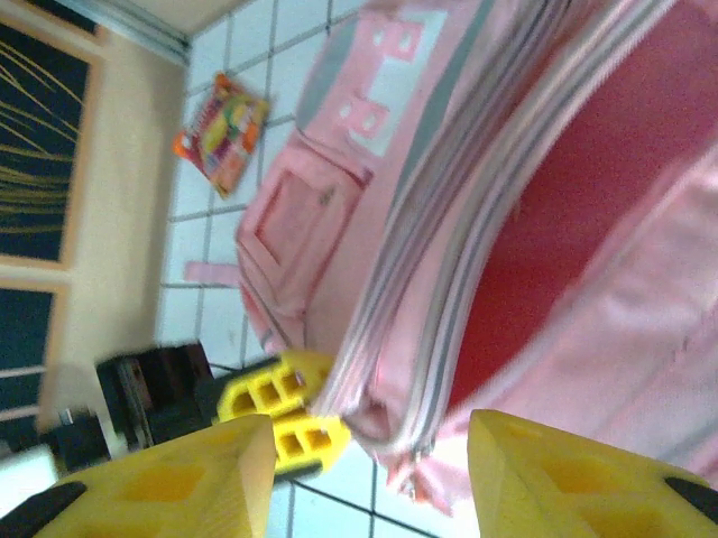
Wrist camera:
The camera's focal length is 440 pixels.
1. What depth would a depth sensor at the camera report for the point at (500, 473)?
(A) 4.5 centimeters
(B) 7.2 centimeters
(B)
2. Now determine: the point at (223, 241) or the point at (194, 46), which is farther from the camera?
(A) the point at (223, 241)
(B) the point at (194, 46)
(B)
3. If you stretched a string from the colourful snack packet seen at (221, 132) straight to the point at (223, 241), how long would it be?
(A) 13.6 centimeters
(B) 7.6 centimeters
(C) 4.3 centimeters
(A)
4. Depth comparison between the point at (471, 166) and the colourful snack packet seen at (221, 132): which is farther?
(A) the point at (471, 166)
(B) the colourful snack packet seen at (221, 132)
(B)
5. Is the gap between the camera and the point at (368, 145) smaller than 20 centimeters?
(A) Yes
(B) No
(B)
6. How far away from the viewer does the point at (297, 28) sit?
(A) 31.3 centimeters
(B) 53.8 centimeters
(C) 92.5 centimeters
(B)
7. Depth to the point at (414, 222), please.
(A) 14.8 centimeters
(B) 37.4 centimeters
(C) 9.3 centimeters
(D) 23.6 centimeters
(A)
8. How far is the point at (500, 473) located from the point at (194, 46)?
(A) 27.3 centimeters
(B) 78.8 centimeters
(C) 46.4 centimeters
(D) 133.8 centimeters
(B)
